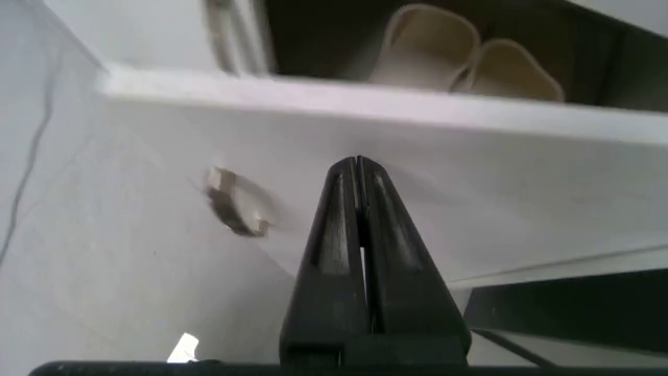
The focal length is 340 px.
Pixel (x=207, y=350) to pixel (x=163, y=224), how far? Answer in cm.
approx 35.5 centimeters

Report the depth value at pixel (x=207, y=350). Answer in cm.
I'd estimate 85.4 centimeters.

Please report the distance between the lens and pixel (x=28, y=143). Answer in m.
Maybe 1.025 meters.

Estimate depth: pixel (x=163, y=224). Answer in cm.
About 93.3 centimeters.

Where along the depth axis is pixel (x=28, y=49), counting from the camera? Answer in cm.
About 113.1 centimeters from the camera.

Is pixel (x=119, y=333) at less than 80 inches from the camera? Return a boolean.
true

